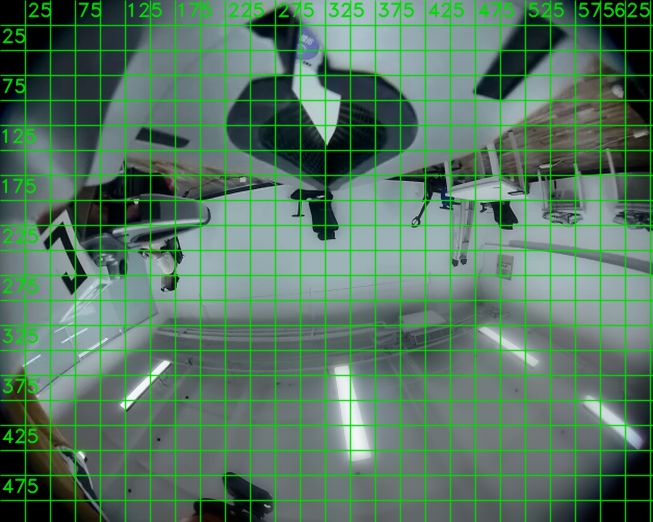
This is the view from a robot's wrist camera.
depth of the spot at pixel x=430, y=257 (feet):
9.8
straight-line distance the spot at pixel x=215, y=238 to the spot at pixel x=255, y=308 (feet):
5.4
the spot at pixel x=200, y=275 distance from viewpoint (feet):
9.5
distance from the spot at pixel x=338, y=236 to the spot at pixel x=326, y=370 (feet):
7.4
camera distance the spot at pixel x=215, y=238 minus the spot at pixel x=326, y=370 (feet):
2.2
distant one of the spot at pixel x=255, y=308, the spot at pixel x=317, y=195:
spot at pixel x=255, y=308
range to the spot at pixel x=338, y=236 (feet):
9.4
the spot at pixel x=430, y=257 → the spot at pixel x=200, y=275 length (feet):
16.3
